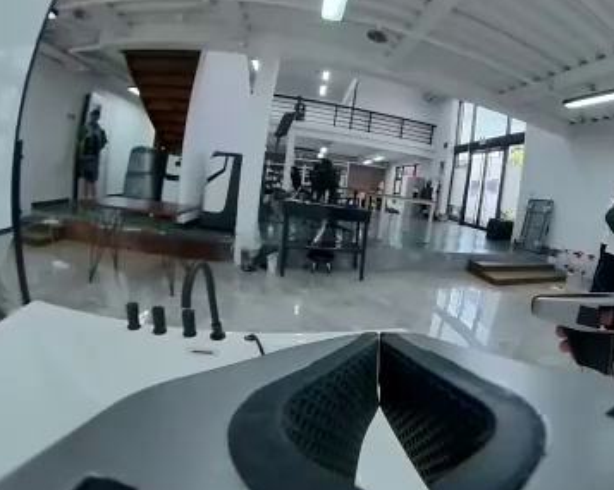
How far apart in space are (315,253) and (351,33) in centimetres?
274.0

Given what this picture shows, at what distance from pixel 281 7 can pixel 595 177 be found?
18.218 ft

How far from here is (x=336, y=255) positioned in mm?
3557

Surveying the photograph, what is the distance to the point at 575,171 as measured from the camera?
3.017 metres

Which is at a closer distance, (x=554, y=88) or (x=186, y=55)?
(x=554, y=88)

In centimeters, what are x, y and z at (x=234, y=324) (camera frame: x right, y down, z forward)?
(-57.1, 61.6, 207.3)

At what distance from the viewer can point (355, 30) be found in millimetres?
2323

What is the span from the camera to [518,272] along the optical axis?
10.599ft

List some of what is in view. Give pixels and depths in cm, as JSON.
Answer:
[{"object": "black faucet", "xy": [212, 303], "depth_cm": 86.5}]

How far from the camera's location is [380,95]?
14.957 feet

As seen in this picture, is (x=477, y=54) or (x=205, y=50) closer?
(x=477, y=54)

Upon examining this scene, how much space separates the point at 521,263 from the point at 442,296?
6.727ft

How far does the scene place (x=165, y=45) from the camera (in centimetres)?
278.0

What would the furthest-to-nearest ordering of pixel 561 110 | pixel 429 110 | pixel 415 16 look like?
pixel 429 110 > pixel 561 110 > pixel 415 16

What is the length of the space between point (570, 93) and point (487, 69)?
1387 millimetres

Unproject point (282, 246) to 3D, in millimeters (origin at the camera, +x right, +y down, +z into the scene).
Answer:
(-279, 22, 3077)

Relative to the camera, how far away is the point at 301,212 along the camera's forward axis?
2.932 m

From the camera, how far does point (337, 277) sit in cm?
321.3
